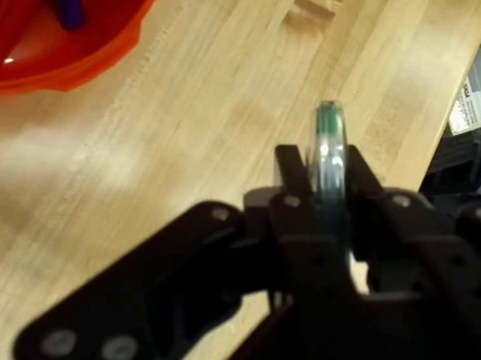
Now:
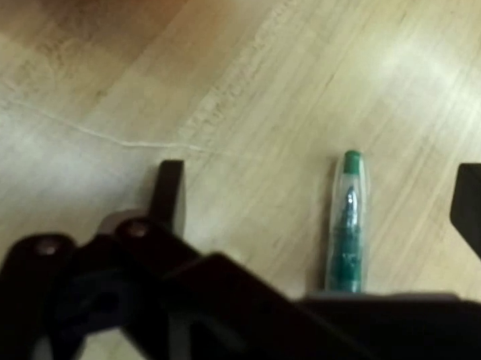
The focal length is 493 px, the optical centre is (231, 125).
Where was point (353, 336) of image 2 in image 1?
on the gripper
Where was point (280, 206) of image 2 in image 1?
[140, 228]
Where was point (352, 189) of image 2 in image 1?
hidden
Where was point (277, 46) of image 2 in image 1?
[133, 105]
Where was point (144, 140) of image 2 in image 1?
[30, 192]
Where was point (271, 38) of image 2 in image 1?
[128, 100]
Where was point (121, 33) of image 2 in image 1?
[4, 112]
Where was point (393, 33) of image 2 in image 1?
[230, 82]
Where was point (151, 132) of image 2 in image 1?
[34, 186]
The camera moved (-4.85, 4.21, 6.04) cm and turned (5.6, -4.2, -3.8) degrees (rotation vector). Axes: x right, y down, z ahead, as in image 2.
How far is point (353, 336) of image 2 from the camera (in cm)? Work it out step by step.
Match in image 1: it moves with the camera, so can't triangulate
Estimated depth: about 8.4 cm
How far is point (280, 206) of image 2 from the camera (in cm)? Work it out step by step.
Match in image 1: (140, 228)
Lens distortion: small
Corrected for the turn = (140, 228) rotated by (-5.6, 4.2, 3.8) degrees = (167, 273)
Disparity in x = 167 - 280 = -113 px
Pixels from centre = 167 - 231 = -64 px
Depth = (focal length * move right - pixels from centre * move ahead) / disparity = (493 * (-4.85) - (-64) * 6.04) / (-113) = (-2391.05 - (-386.56)) / (-113) = -2004.49 / (-113) = 17.7 cm
